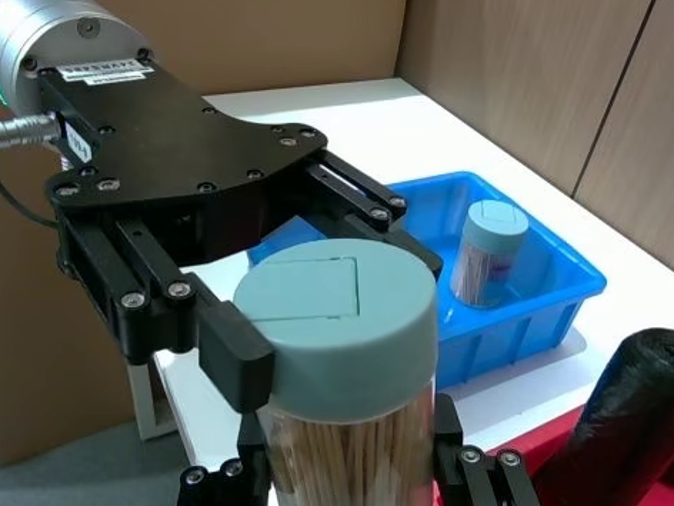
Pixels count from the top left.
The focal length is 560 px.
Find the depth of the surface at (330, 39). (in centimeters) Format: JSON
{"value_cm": 82.0}

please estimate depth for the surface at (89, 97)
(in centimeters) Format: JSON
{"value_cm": 18.2}

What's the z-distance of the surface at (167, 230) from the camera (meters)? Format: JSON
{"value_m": 0.153}

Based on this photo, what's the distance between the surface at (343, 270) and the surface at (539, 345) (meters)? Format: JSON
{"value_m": 0.364}

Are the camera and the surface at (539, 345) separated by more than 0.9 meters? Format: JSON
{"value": false}

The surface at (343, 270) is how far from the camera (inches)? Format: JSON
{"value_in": 5.2}

